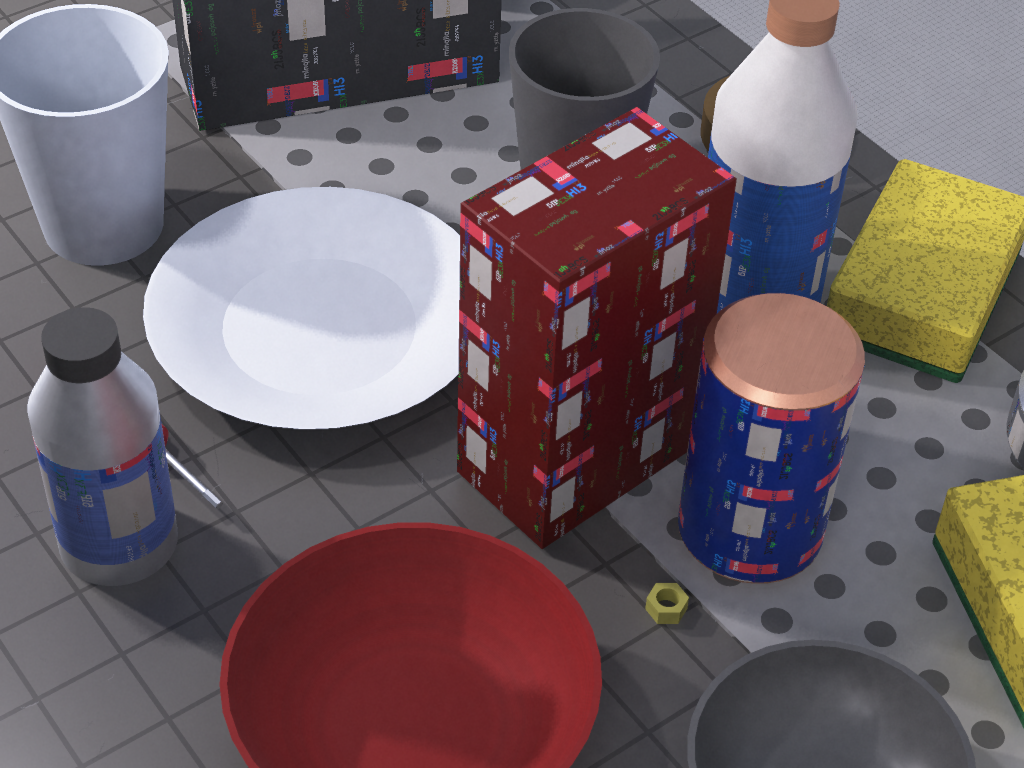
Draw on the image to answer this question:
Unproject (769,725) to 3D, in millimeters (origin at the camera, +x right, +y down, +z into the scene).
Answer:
(106, 141, 796)

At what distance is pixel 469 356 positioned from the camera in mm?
830

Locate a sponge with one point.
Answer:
[929, 268]

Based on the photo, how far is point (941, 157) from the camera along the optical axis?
2492 mm

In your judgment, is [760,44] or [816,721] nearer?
[816,721]

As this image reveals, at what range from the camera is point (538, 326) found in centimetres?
77.2

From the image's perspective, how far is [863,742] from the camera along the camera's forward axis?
79.4 centimetres

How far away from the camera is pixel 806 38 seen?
32.59 inches

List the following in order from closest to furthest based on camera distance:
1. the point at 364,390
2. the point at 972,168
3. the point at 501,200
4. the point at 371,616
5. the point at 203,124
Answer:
the point at 501,200 → the point at 371,616 → the point at 364,390 → the point at 203,124 → the point at 972,168

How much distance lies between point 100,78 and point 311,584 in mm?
319

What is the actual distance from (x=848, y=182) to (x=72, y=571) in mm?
466

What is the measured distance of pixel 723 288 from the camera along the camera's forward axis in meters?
0.923

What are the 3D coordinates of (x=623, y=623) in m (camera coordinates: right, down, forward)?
(0.049, 0.104, 0.842)

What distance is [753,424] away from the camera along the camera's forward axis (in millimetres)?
779

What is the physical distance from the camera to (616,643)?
835 millimetres

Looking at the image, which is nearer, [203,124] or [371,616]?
[371,616]

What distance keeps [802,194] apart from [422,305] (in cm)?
20.3

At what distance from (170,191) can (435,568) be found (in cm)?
30.8

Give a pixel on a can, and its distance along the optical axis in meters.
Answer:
(768,435), 0.780 meters
